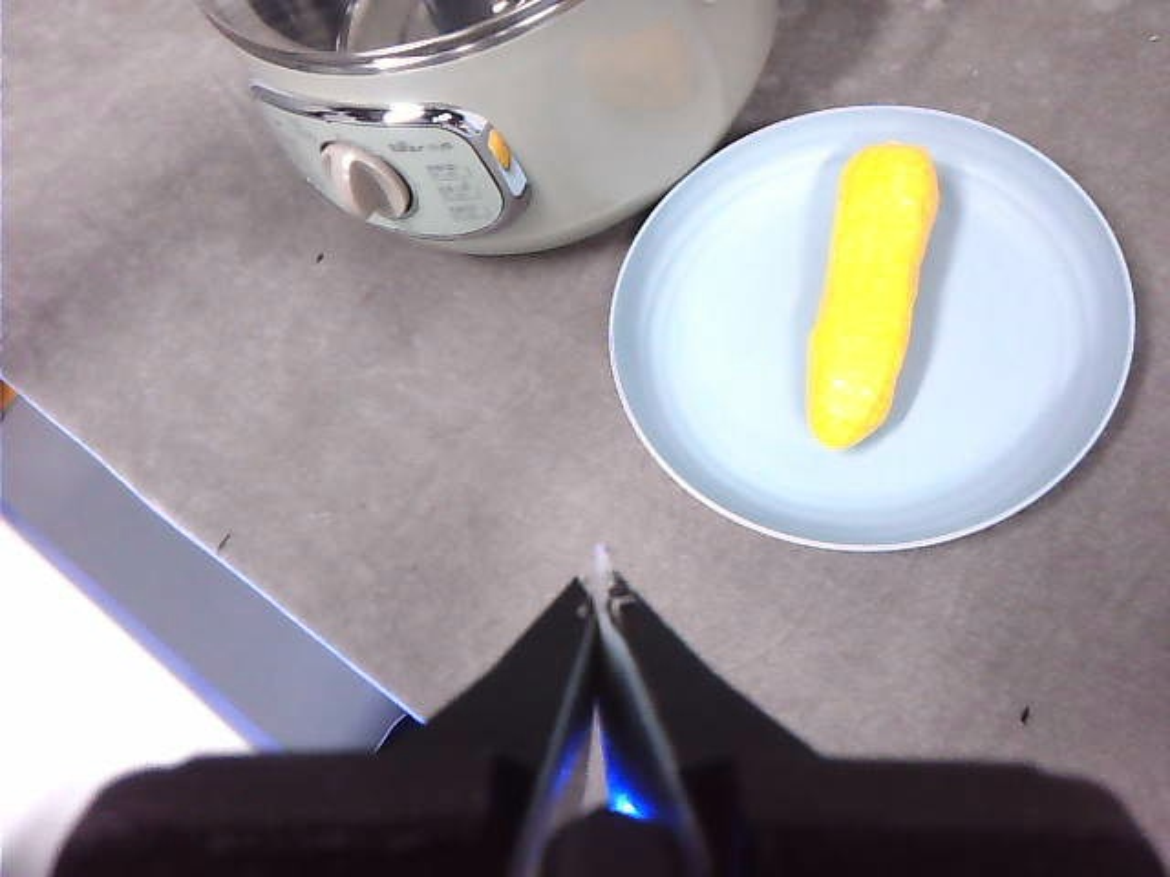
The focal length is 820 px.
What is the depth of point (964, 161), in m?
0.356
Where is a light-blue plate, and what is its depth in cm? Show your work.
Position in the image: (1021, 348)
Opposite edges: (611, 327), (1134, 327)
Size in pixels = 1134 − 611 = 523 px
Real size ≈ 19.9 cm
Distance = focal length × real size ÷ size in pixels = 820 × 19.9 ÷ 523 = 31.2 cm
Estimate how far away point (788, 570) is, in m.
0.325
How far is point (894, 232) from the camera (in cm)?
32.3
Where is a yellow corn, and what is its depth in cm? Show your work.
Position in the image: (887, 196)
Opposite edges: (840, 446), (898, 143)
Size in pixels = √((898 − 840)² + (446 − 143)²) = 309 px
Real size ≈ 12.7 cm
Distance = focal length × real size ÷ size in pixels = 820 × 12.7 ÷ 309 = 33.7 cm
